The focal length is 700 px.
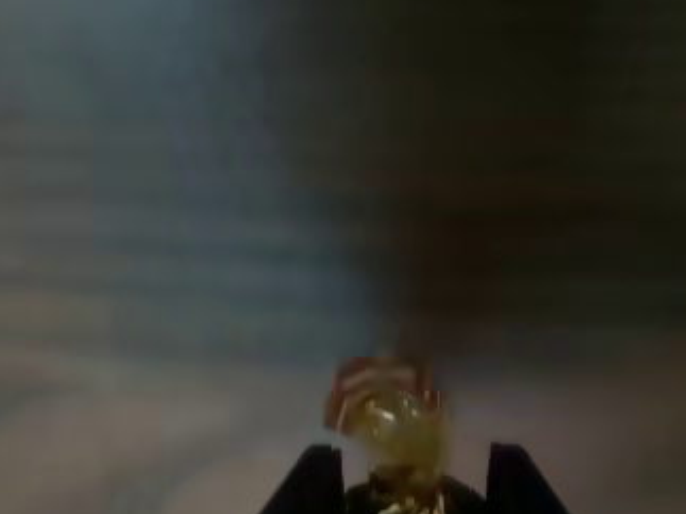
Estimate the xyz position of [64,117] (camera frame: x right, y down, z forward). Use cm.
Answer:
(-4.2, -2.1, 11.0)

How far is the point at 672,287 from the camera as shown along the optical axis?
0.378 feet

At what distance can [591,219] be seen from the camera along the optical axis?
111mm

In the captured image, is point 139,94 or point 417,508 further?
point 139,94

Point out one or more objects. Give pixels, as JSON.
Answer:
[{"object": "gold candy", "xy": [393, 425]}]

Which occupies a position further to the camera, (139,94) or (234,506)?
(234,506)

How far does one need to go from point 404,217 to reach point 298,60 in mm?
30

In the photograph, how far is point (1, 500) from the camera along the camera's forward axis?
0.492 ft

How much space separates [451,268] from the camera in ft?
0.385

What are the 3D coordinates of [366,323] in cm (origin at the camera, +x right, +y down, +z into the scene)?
(0.5, 1.2, 12.4)

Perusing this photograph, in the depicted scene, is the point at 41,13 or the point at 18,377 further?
the point at 18,377

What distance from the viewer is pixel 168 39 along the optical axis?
10.4 cm

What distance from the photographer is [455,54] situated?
0.101m

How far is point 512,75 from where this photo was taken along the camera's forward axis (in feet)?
0.334

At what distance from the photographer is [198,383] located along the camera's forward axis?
0.435ft

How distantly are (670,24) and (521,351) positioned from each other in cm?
6.0

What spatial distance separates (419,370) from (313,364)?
0.064 feet
